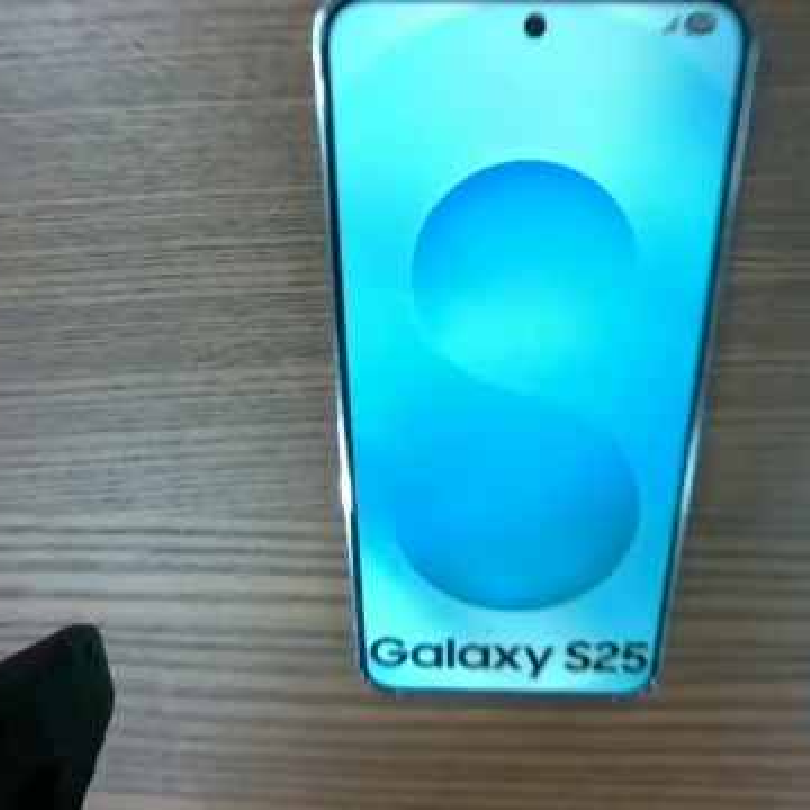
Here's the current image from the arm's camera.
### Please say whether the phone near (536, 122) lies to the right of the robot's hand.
Yes.

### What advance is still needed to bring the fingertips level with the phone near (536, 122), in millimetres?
57 mm along the approach axis.

